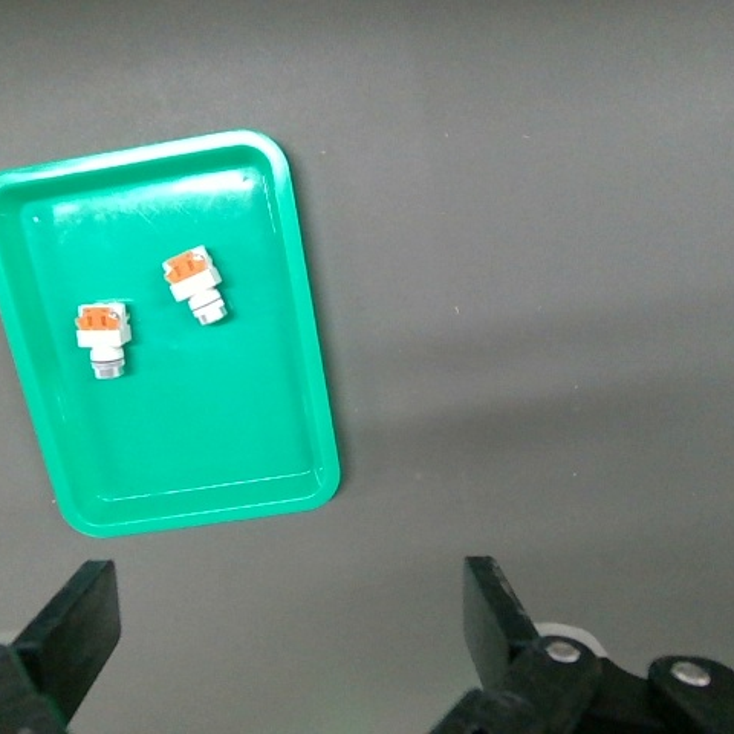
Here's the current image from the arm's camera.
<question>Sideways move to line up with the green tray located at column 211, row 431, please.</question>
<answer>left by 10.2 centimetres</answer>
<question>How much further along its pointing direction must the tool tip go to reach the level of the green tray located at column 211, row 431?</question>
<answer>39.1 centimetres</answer>
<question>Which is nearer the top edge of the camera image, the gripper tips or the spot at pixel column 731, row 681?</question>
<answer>the gripper tips</answer>
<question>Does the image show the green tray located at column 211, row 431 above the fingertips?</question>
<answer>yes</answer>
